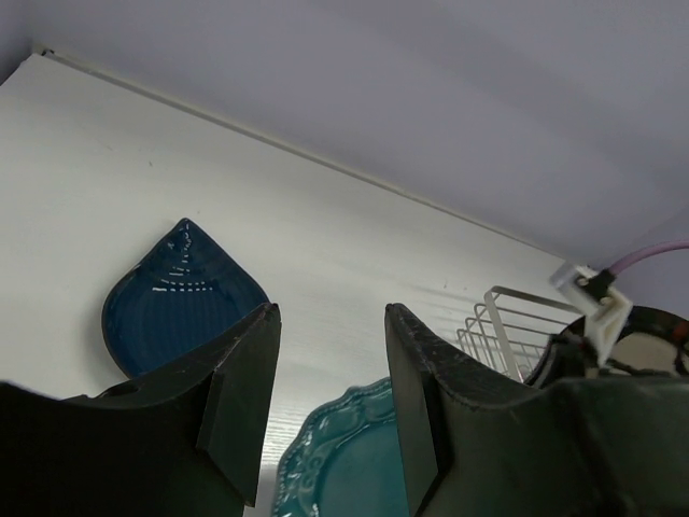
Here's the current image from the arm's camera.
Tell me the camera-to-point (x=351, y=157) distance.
777 mm
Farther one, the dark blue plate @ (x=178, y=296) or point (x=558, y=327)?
point (x=558, y=327)
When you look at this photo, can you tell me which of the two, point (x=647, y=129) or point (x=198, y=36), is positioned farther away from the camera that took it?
point (x=647, y=129)
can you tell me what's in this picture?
a dark two-fingered gripper is over a white table with a navy dish, a teal dish with a decorative rim and a wire rack off to the right.
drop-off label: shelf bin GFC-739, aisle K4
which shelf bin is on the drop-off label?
the label says shelf bin GFC-739.
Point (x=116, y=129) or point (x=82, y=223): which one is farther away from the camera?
point (x=116, y=129)
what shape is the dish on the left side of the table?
like a teardrop, with one pointed end
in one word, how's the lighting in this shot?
dim
